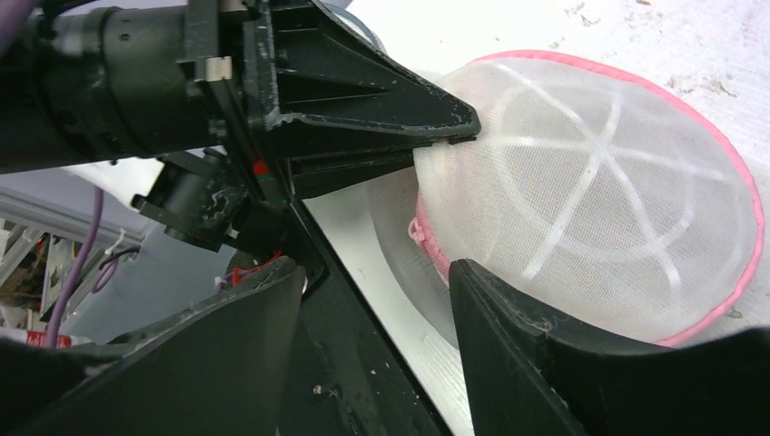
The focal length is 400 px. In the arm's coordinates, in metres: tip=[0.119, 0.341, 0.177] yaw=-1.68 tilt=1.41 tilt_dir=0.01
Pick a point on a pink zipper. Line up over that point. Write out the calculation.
Pink zipper: pixel (425, 238)
Spot straight below the gripper: (515, 342)
Offset right in the picture ~ 0.016 m, after correcting for the viewing angle (in raw pixels, the point is left of the landing spot)
Offset up in the picture ~ 0.011 m
Picture right, in the arm's axes = (cos(yaw), sin(yaw)) = (cos(-1.68), sin(-1.68)) = (-0.109, -0.994)
Picture up, in the arm's axes = (-sin(yaw), cos(yaw)) = (0.994, -0.109)
Move = offset right * picture right + offset up * picture up = 0.016 * (-0.109, -0.994) + 0.011 * (0.994, -0.109) = (0.009, -0.017) m
Goal = tip + move = (0.119, 0.341) + (0.009, -0.017) = (0.128, 0.324) m
Length of the move = sqrt(0.009**2 + (-0.017)**2) = 0.019 m
Already lined up (within 0.02 m)? 0.019 < 0.02, so yes
